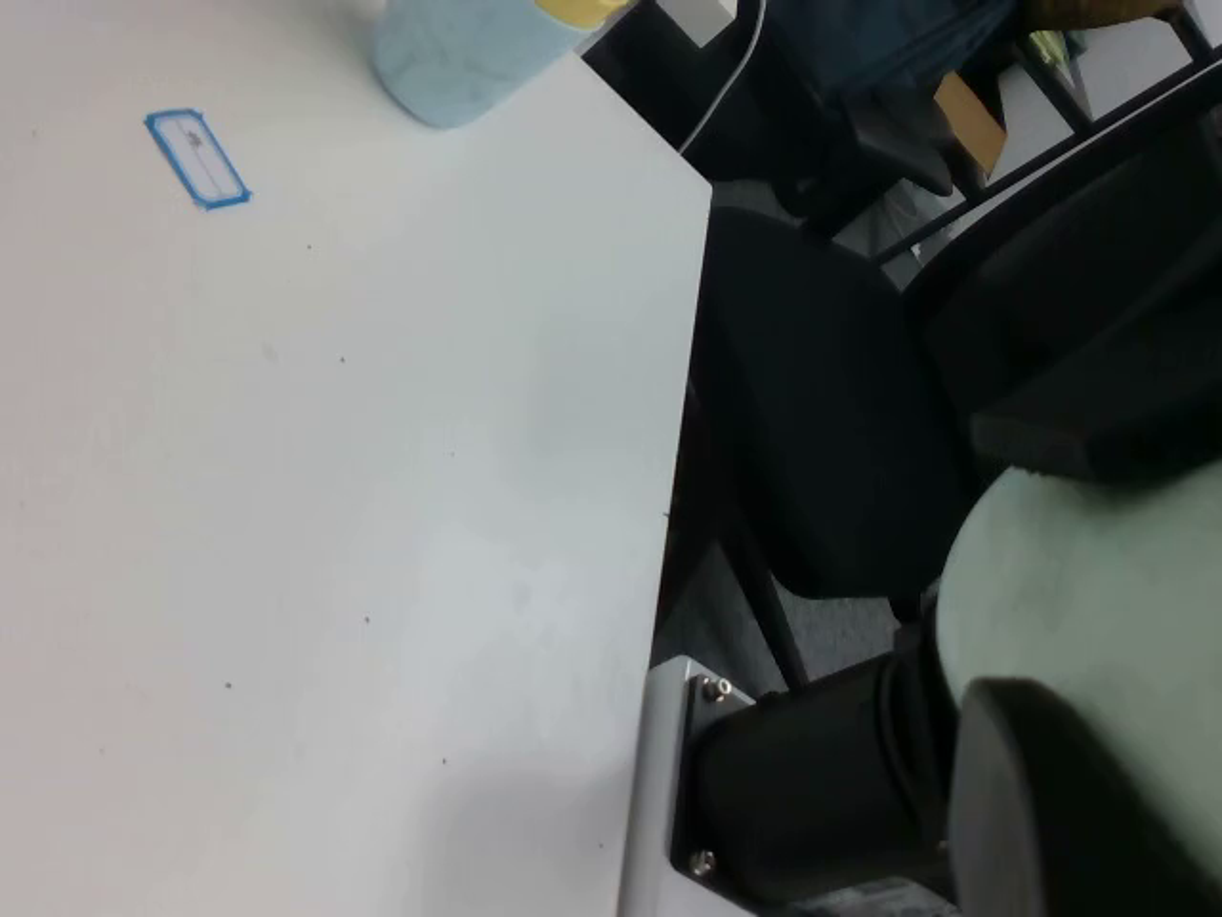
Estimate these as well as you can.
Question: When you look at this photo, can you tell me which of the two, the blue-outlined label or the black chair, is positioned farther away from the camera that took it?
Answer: It would be the black chair.

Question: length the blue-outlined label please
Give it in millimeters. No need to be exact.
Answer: Roughly 40 millimeters at its longest.

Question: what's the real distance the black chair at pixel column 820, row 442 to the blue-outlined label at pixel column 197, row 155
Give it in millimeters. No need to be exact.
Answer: Straight line: 934 millimeters.

